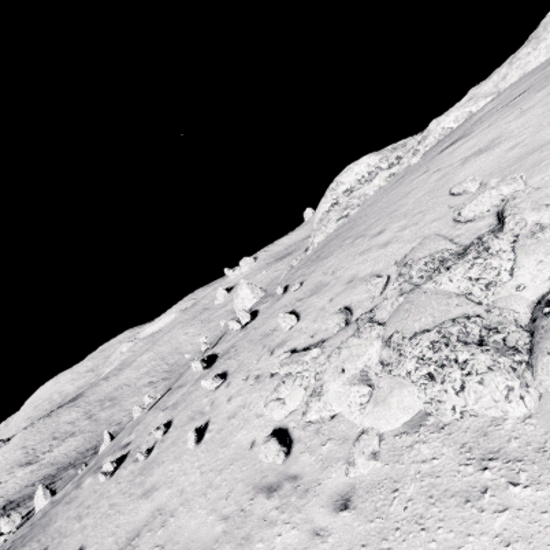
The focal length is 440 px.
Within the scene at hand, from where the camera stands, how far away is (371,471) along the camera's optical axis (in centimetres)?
590

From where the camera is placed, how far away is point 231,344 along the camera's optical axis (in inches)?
549

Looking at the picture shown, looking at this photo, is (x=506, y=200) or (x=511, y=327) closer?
(x=511, y=327)

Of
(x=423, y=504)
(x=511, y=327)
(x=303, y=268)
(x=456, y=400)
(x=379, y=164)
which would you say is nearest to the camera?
(x=423, y=504)

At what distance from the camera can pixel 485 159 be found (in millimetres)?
11484

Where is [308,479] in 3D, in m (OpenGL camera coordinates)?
(0.39, -2.75, -6.51)

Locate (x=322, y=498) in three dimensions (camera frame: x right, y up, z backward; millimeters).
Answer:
(530, -2778, -6063)

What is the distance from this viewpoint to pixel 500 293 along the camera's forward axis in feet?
22.1

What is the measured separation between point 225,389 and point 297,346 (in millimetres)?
2262

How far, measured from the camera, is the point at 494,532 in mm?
4555

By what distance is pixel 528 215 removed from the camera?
714 centimetres

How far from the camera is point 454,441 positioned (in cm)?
553

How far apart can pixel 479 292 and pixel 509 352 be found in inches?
54.6

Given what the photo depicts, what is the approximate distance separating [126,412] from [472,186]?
56.6 metres

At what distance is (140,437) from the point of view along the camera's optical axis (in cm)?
1294

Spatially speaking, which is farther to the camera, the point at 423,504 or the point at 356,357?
the point at 356,357

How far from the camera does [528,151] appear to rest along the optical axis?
33.0 feet

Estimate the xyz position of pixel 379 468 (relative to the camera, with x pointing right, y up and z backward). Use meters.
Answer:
(1.20, -2.29, -5.86)

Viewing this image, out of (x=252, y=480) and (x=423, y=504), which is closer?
(x=423, y=504)

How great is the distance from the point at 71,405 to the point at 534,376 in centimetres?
8586

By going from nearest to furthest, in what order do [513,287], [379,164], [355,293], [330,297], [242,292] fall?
1. [513,287]
2. [355,293]
3. [330,297]
4. [379,164]
5. [242,292]

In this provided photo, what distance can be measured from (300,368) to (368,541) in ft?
11.1

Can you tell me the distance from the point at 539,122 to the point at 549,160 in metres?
2.51
